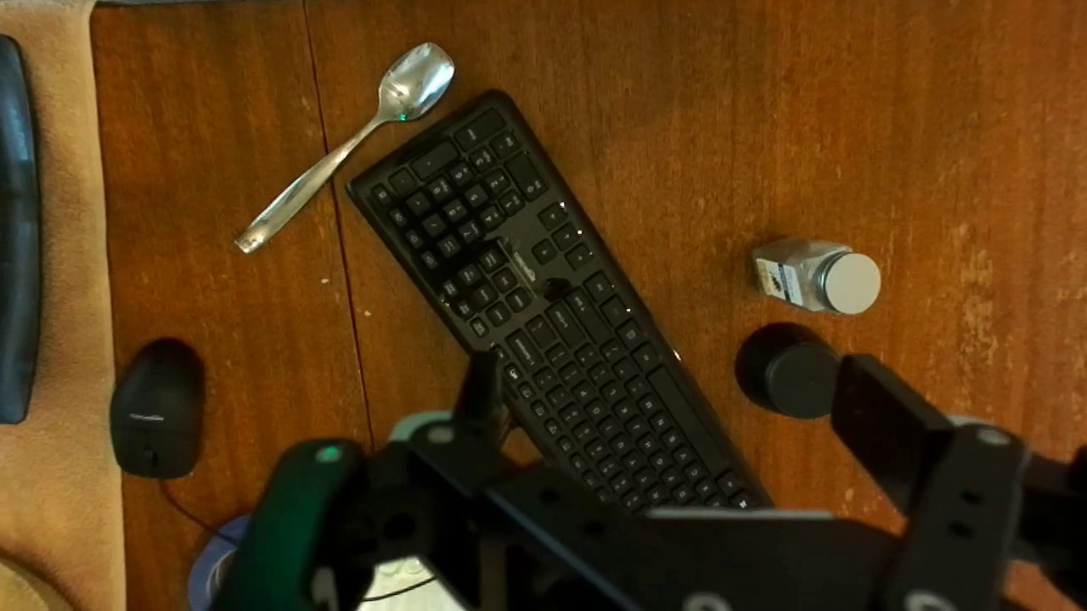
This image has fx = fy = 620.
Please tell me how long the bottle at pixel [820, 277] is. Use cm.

9.5 cm, roughly.

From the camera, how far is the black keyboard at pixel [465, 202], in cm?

45.9 cm or so.

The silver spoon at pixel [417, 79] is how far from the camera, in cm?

Close to 44.0 cm.

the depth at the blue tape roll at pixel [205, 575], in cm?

48.0 cm or so.

